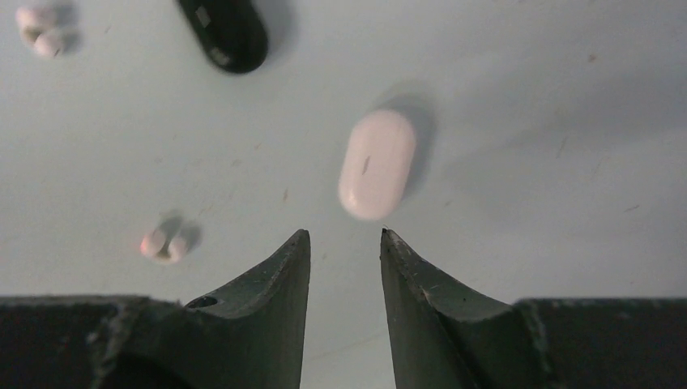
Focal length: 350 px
Is the closest approach of the TCP's axis to the black earbud within 0.04 m? Yes or no?
no
What is the projected distance from the fingertips to the black earbud along the approach direction? Use a full sentence.
Projected onto the approach axis, the distance from the fingertips to the black earbud comes to 0.112 m.
